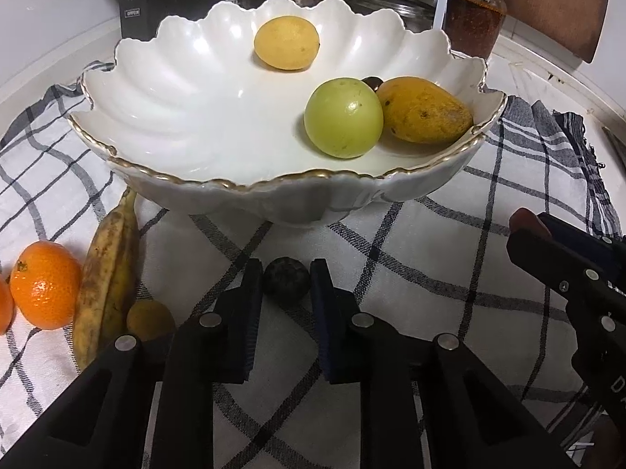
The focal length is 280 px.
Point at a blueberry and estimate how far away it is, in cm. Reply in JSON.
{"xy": [285, 282], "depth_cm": 11.8}
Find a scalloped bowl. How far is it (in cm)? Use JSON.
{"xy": [203, 128], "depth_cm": 19.9}
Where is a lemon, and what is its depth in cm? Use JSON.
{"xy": [287, 43], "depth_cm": 22.2}
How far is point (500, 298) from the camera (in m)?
0.116
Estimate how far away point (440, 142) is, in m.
0.140
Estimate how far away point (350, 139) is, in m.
0.155
